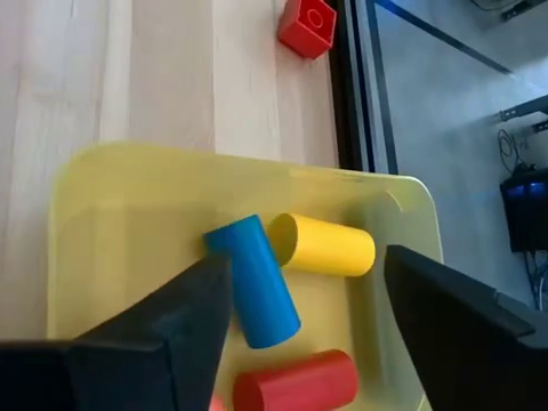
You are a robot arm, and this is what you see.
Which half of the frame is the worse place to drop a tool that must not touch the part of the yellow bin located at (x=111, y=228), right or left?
left
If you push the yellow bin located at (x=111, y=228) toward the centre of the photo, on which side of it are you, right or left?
left
